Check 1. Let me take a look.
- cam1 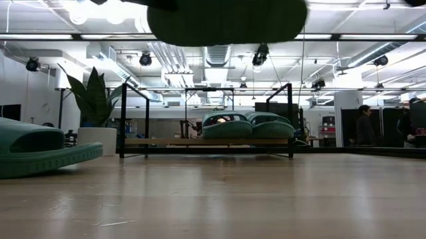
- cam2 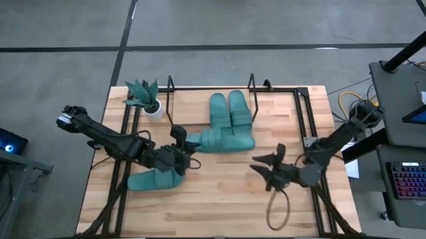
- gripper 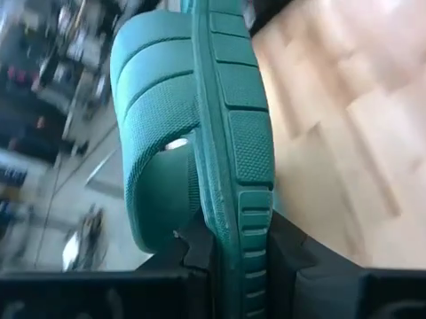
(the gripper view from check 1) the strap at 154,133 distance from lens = 0.09 m
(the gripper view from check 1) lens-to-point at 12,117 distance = 3.68 m
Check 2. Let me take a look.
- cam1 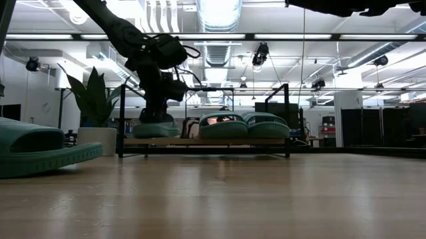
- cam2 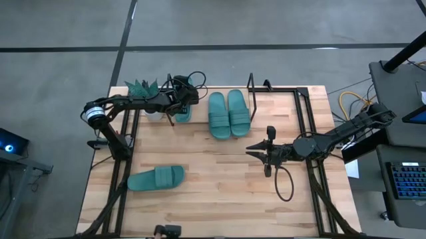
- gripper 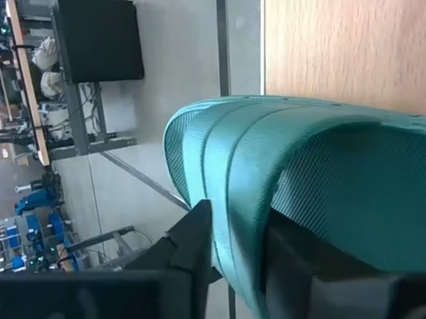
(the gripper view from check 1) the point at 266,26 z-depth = 0.57 m
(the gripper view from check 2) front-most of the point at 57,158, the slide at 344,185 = the slide at 344,185
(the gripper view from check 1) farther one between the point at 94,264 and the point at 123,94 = the point at 94,264
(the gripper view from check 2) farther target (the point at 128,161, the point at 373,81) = the point at 128,161
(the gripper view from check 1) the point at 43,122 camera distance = 3.86 m
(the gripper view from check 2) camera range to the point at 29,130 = 2.51 m
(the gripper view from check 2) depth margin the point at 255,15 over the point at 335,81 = 1.23 m
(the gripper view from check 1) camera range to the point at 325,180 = 0.37 m
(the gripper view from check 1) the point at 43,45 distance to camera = 3.58 m
